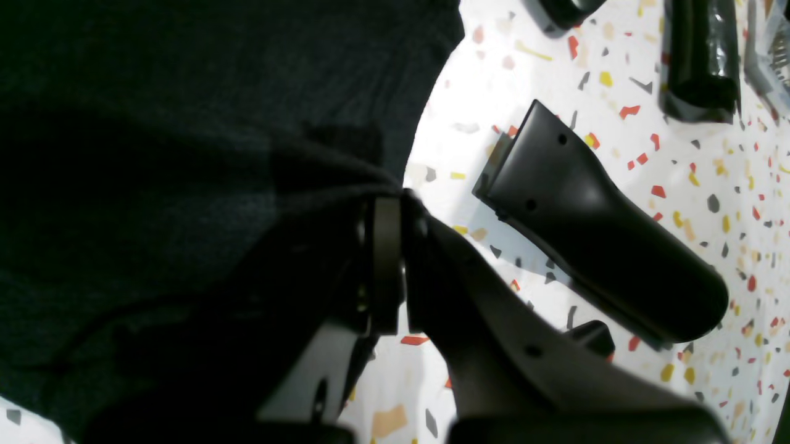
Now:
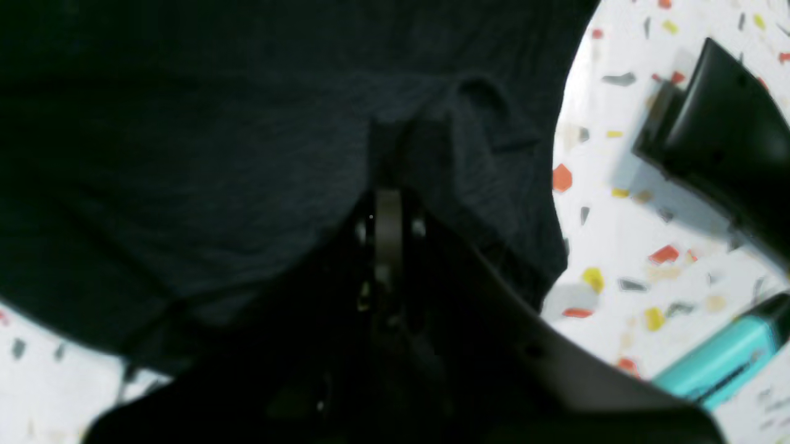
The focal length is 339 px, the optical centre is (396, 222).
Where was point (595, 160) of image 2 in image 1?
[440, 198]
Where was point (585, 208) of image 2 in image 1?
hidden
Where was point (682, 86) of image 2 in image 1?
[513, 140]
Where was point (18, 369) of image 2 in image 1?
out of view
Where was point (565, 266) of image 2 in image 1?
hidden
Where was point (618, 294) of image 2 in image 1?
hidden
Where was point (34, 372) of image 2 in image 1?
out of view
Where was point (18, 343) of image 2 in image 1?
out of view
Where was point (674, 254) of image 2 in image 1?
hidden
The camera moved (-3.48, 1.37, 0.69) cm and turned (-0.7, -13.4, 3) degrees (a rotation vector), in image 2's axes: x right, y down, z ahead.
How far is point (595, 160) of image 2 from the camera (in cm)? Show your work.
Match in image 1: (440, 198)
Lens distortion: small
With the camera's turn undone = (440, 198) rotated by (0.7, 13.4, -3) degrees = (523, 188)
Parallax in x = 523 − 595 = -72 px
Pixels from centre = 523 − 396 = 127 px
Depth = (focal length × move right − pixels from centre × move ahead) ÷ parallax = (339 × (-3.48) − 127 × 0.69) ÷ (-72) = (-1179.72 − 87.63) ÷ (-72) = -1267.35 ÷ (-72) = 17.6 cm
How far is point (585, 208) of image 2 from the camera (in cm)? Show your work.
Match in image 1: hidden, so can't triangulate
Estimated depth ≈ 16.9 cm
